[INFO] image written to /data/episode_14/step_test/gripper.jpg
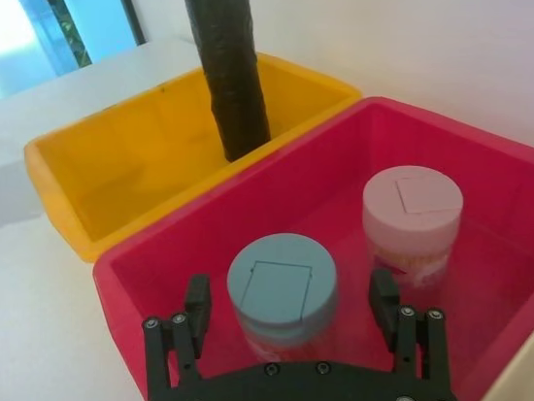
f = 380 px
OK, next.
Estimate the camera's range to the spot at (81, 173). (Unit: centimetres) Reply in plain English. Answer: The spot at (81, 173) lies at roughly 36 cm from the camera.
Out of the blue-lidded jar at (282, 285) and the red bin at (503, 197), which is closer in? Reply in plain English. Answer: Looking at the blue-lidded jar at (282, 285) and the red bin at (503, 197), what sits nearer the lens is the blue-lidded jar.
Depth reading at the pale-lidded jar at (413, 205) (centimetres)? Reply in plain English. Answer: The pale-lidded jar at (413, 205) appears at a camera distance of 19 cm.
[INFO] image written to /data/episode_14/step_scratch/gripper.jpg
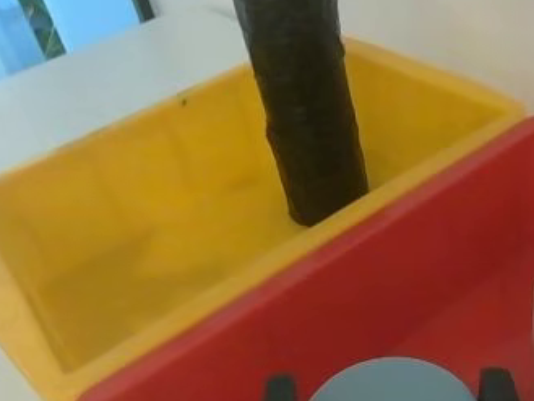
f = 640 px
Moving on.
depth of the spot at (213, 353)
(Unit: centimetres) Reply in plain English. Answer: The image puts the spot at (213, 353) at a depth of 22 cm.
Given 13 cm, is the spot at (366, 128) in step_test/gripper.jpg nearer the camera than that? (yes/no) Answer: no
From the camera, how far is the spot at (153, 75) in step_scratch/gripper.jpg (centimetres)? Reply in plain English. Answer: From the lens, the spot at (153, 75) in step_scratch/gripper.jpg is about 58 cm away.
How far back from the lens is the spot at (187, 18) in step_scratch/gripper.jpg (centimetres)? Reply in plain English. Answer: The spot at (187, 18) in step_scratch/gripper.jpg has a depth from the camera of 67 cm.
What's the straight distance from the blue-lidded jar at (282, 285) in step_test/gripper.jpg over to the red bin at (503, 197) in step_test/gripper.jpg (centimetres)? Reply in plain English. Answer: Taking depth into account, the blue-lidded jar at (282, 285) in step_test/gripper.jpg and the red bin at (503, 197) in step_test/gripper.jpg are 17 cm apart.
